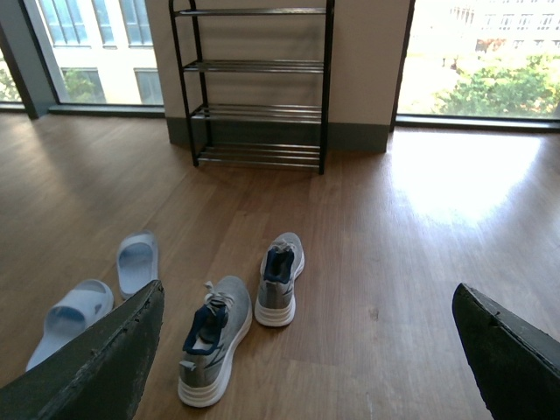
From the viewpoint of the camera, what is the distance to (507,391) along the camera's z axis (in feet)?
0.261

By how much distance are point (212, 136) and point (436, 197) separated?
2.957 ft

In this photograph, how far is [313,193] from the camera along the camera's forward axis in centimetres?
117.4

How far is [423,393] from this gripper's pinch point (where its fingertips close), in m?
0.622

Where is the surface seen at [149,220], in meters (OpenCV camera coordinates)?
(-0.394, 0.017, 1.044)

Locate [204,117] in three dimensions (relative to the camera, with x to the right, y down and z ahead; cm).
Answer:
(-30.1, -38.3, 137.9)

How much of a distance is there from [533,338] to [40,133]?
6.644 feet

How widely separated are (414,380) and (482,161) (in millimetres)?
1068

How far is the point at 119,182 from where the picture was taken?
1.241 m

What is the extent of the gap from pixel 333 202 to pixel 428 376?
1.994ft

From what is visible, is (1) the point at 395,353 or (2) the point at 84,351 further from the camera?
(1) the point at 395,353

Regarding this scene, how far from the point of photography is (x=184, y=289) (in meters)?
0.806

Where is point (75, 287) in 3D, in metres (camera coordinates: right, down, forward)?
(-0.451, 0.162, 0.763)

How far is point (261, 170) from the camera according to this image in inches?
52.08

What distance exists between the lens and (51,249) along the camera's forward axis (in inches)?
36.59

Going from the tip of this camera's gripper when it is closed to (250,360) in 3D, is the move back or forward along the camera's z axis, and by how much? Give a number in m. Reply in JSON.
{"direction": "forward", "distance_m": 0.555}

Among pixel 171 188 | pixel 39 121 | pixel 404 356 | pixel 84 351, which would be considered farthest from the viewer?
pixel 39 121

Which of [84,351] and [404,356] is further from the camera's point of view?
[404,356]

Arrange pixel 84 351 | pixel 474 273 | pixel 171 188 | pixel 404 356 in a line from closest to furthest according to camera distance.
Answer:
pixel 84 351 → pixel 404 356 → pixel 474 273 → pixel 171 188

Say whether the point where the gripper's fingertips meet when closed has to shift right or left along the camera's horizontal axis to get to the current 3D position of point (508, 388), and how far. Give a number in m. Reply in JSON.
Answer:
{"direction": "right", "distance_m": 0.044}

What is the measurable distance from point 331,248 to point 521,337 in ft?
2.804

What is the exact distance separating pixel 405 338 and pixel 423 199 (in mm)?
582

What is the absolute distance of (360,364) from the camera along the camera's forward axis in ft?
2.116

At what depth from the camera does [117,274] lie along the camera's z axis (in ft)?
2.791

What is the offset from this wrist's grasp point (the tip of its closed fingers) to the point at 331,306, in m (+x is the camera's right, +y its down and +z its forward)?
(0.103, 0.179, 0.660)

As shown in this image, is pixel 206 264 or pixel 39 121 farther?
pixel 39 121

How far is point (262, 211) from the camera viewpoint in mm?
1081
